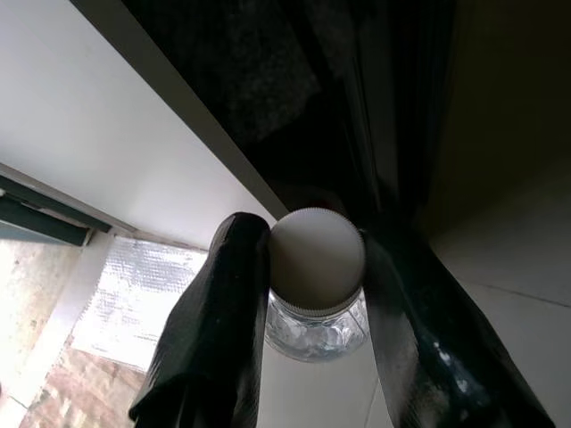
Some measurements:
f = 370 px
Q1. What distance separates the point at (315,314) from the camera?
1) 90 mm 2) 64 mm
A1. 1)

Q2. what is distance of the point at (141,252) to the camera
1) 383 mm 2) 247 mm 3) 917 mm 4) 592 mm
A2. 3)

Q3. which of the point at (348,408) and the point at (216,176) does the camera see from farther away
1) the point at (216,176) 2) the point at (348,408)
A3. 2)

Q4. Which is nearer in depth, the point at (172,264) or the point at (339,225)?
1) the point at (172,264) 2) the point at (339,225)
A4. 2)

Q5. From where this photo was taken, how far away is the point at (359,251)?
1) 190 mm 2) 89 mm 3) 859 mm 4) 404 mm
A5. 2)

